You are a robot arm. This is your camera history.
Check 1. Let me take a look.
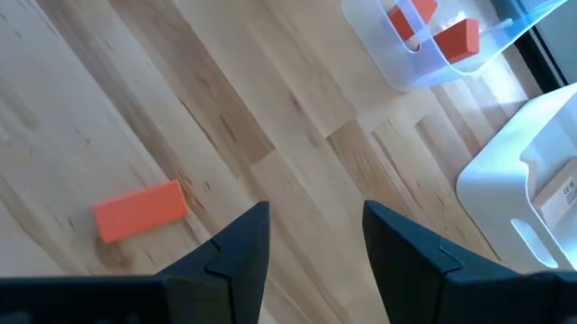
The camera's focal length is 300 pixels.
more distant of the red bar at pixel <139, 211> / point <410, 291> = the red bar at pixel <139, 211>
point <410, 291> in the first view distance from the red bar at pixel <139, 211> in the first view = 207 mm
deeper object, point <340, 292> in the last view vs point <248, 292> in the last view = point <340, 292> in the last view
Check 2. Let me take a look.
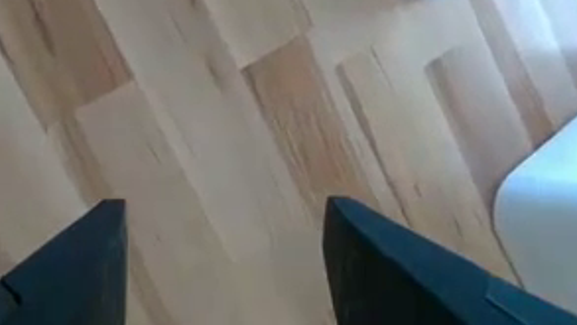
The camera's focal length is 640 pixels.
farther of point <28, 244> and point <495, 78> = point <495, 78>
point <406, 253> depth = 87 mm
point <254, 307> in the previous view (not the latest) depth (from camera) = 80 mm
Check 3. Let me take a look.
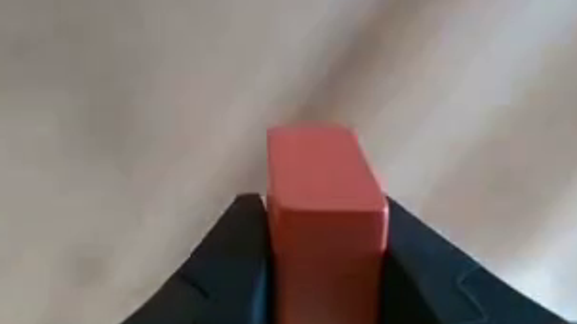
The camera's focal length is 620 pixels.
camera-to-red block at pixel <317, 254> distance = 80 mm
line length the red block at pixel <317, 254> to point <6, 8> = 81 mm
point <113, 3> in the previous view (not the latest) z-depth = 256 mm
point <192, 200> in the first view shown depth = 249 mm
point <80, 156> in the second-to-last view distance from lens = 251 mm
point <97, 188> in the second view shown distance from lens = 255 mm
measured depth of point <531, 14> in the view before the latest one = 370 mm
